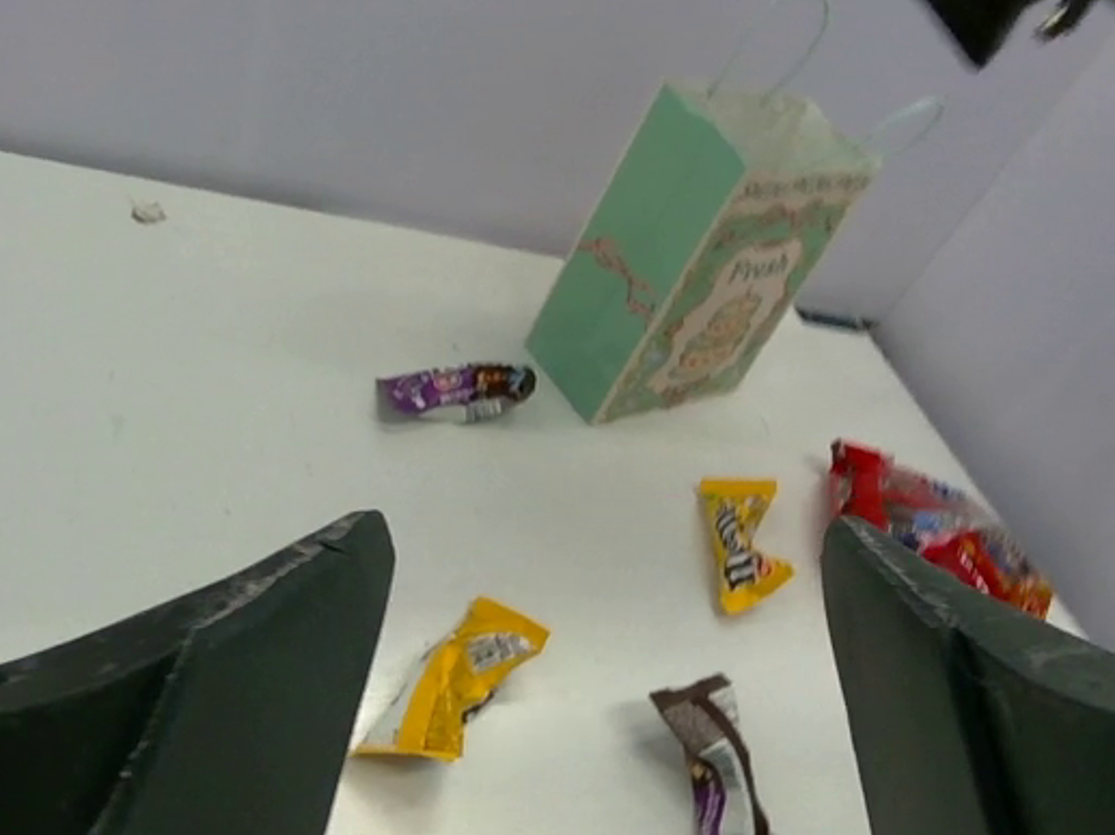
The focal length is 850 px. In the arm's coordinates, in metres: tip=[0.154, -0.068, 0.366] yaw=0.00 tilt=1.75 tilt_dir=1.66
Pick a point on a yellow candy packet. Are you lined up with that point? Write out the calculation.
Yellow candy packet: pixel (456, 678)
Spot straight below the gripper: below the picture
Error right in the picture ≈ 0.046 m
Error up in the picture ≈ 0.182 m
Picture right, in the arm's axes = (cos(yaw), sin(yaw)) = (cos(0.00), sin(0.00)) = (1.000, 0.000)
Picture up, in the arm's axes = (-sin(yaw), cos(yaw)) = (0.000, 1.000)
Move = error right · picture right + error up · picture up = 0.046 · (1.000, 0.000) + 0.182 · (0.000, 1.000) = (0.046, 0.182) m
Target = tip + move = (0.154, -0.068) + (0.046, 0.182) = (0.200, 0.114) m
Length of the move = √(0.046² + 0.182²) = 0.188 m
Lined up (within 0.02 m)? 0.188 ≥ 0.02, so no
